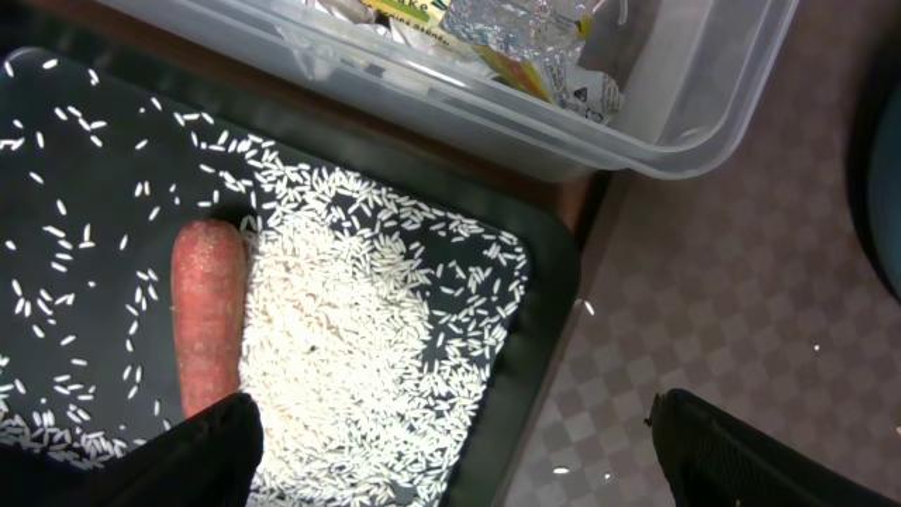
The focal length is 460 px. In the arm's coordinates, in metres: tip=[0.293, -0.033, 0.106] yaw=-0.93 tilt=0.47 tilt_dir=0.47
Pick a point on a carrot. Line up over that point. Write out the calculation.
Carrot: pixel (207, 251)
Where the gripper would land: (429, 331)
Gap right in the picture ≈ -0.087 m
Gap up in the picture ≈ 0.035 m
Picture right, in the arm's axes = (cos(yaw), sin(yaw)) = (cos(-0.93), sin(-0.93)) = (0.598, -0.802)
Picture up, in the arm's axes = (-sin(yaw), cos(yaw)) = (0.802, 0.598)
Move = gap right × picture right + gap up × picture up = -0.087 × (0.598, -0.802) + 0.035 × (0.802, 0.598) = (-0.024, 0.091) m
Goal = tip + move = (0.293, -0.033) + (-0.024, 0.091) = (0.269, 0.058) m
Distance to move = √((-0.024)² + 0.091²) = 0.094 m
Lined up already (within 0.02 m)? 0.094 ≥ 0.02, so no
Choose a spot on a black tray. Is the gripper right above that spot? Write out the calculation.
Black tray: pixel (30, 28)
Where the gripper would land: (429, 331)
Gap right in the picture ≈ -0.171 m
Gap up in the picture ≈ 0.130 m
Picture right, in the arm's axes = (cos(yaw), sin(yaw)) = (cos(-0.93), sin(-0.93)) = (0.598, -0.802)
Picture up, in the arm's axes = (-sin(yaw), cos(yaw)) = (0.802, 0.598)
Move = gap right × picture right + gap up × picture up = -0.171 × (0.598, -0.802) + 0.130 × (0.802, 0.598) = (0.002, 0.215) m
Goal = tip + move = (0.293, -0.033) + (0.002, 0.215) = (0.295, 0.182) m
Distance to move = √(0.002² + 0.215²) = 0.215 m
Lined up (within 0.02 m)? 0.215 ≥ 0.02, so no
